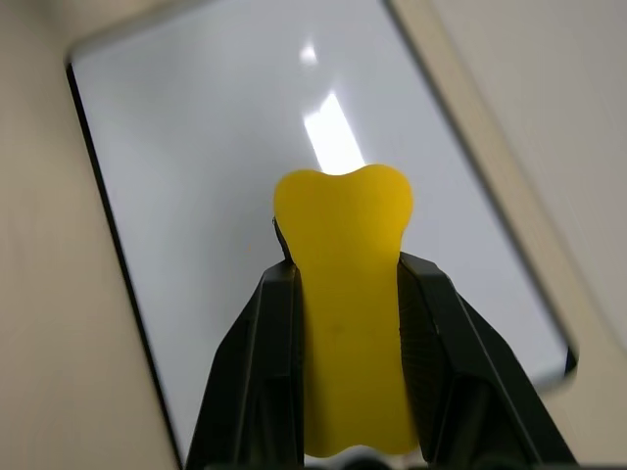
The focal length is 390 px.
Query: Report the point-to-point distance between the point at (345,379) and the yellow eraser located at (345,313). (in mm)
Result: 14 mm.
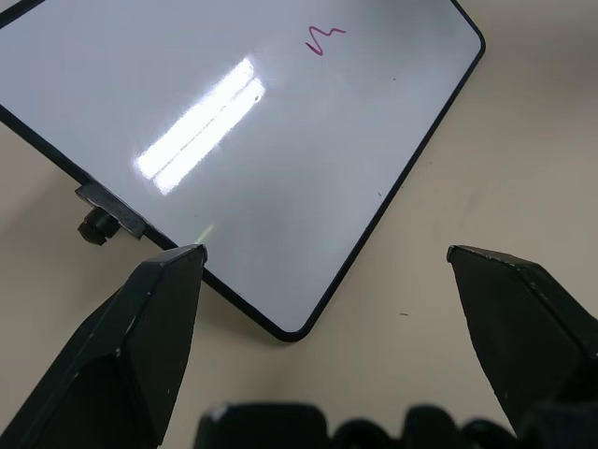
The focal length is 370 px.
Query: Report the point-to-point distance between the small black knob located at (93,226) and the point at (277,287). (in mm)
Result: 76 mm.
